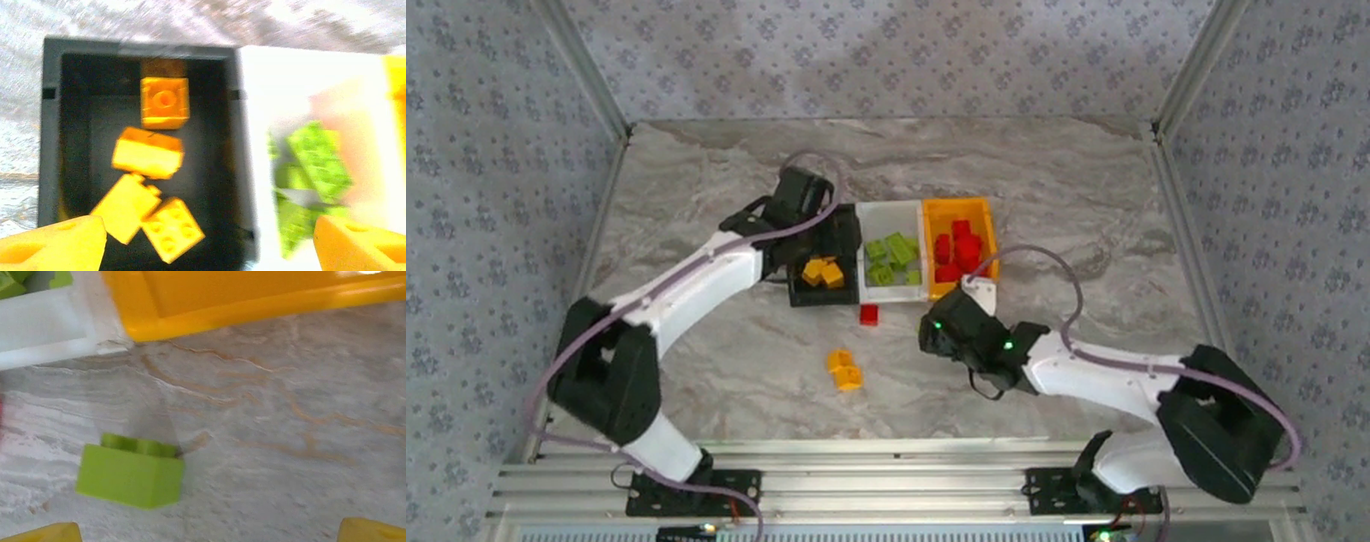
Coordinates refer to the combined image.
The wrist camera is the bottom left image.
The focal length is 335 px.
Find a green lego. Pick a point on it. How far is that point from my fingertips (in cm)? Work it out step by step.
Where the fingertips would meet: pixel (209, 536), depth ~ 9.3 cm
Green lego: pixel (131, 472), depth ~ 12.1 cm
Forward = object depth - fingertip depth = 12.1 - 9.3 = 2.8 cm
Right of the fingertips ~ -2.8 cm
Down from the fingertips ~ -1.3 cm
Distance = sqrt(forward**2 + right**2 + down**2) = sqrt(2.8**2 + (-2.8)**2 + (-1.3)**2) = 4.2 cm
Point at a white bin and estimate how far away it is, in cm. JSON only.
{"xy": [9, 346], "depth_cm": 14.0}
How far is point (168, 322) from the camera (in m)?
0.123
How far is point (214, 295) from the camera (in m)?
0.116
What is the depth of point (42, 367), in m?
0.178
